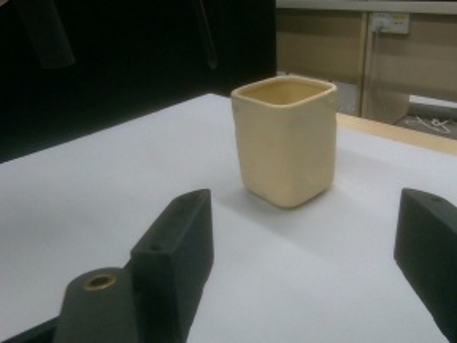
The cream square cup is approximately 3.8 inches in width.
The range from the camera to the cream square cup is 11.3 inches.
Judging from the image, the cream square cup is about 5.4 inches long.
